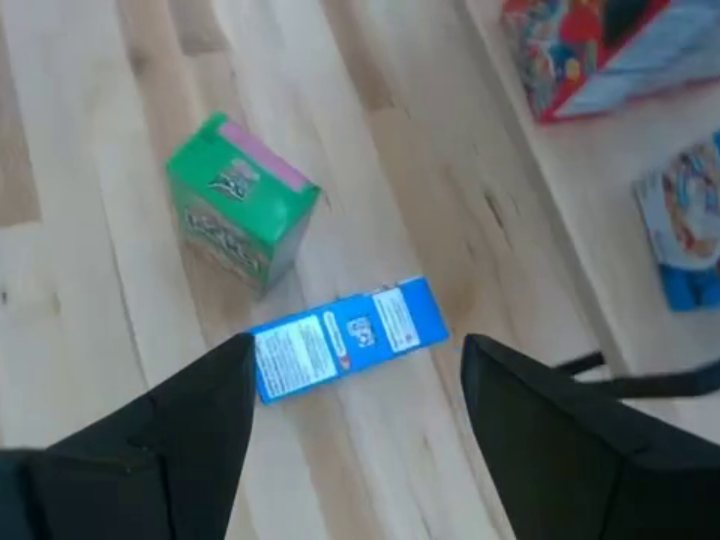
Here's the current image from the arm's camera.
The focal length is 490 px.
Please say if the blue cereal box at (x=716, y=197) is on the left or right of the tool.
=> My answer: right.
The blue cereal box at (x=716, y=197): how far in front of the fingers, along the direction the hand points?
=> The blue cereal box at (x=716, y=197) is 11.4cm ahead.
